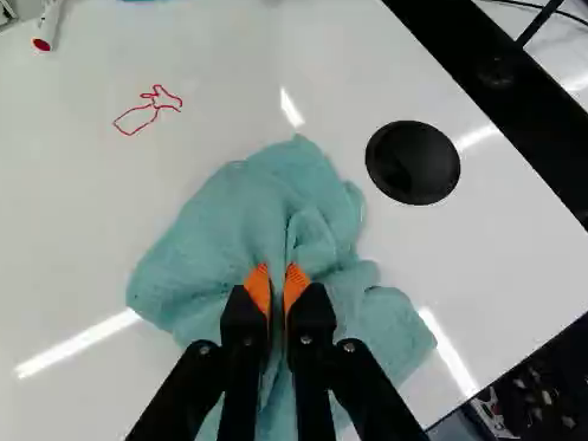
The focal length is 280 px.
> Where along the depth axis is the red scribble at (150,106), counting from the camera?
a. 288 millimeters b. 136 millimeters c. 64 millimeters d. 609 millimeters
a
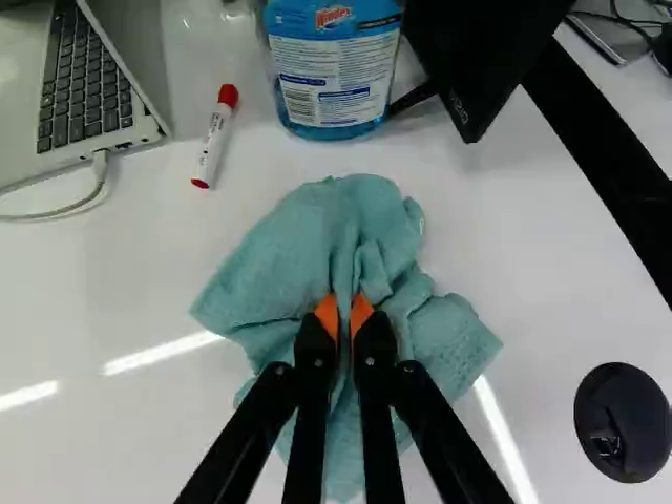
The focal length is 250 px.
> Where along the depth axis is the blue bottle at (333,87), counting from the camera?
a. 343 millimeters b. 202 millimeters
b
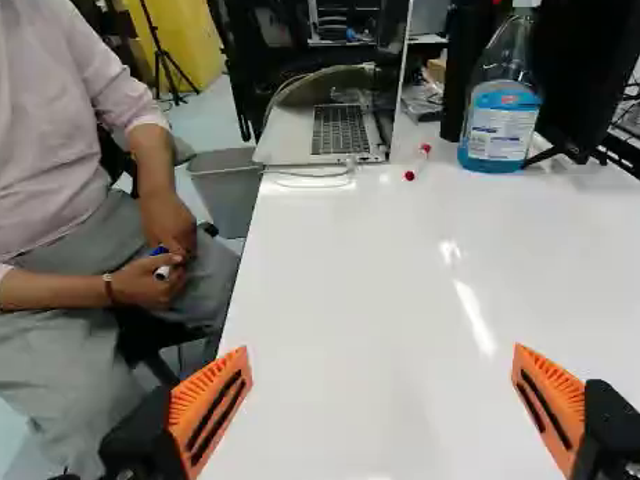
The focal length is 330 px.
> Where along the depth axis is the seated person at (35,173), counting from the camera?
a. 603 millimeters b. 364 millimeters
a
